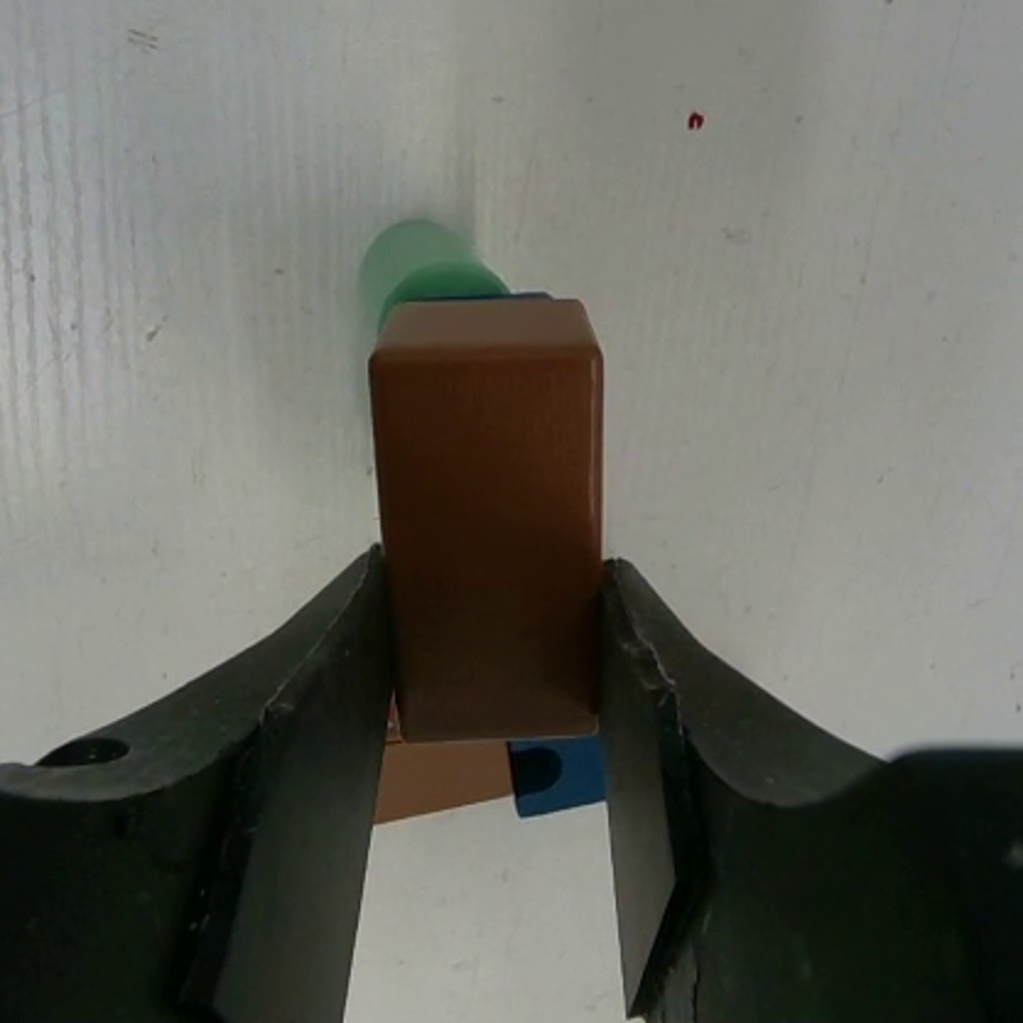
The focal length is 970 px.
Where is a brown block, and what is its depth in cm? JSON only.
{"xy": [486, 388], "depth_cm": 11.9}
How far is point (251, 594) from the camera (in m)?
0.265
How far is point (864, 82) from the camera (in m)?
0.250
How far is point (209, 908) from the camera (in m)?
0.064
